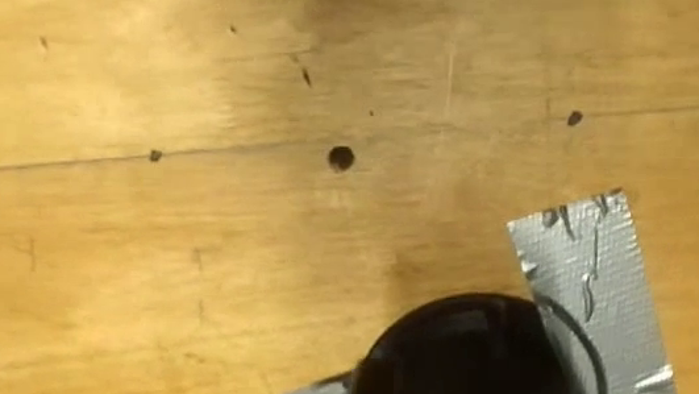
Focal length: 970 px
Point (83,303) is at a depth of 41 cm.
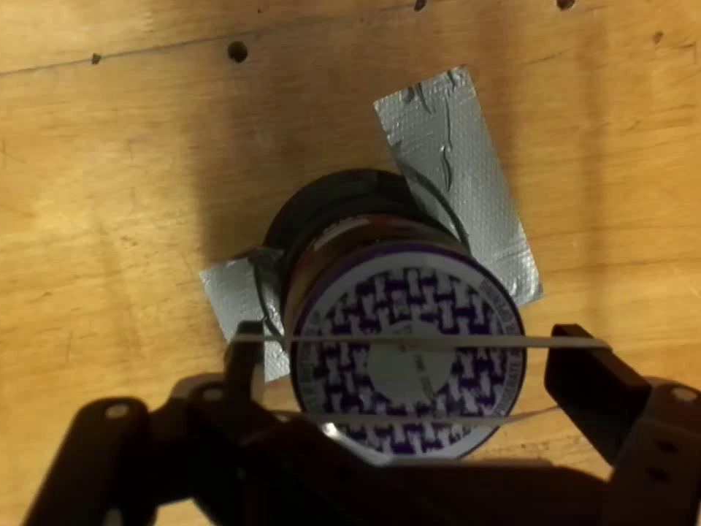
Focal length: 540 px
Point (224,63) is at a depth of 26 cm.
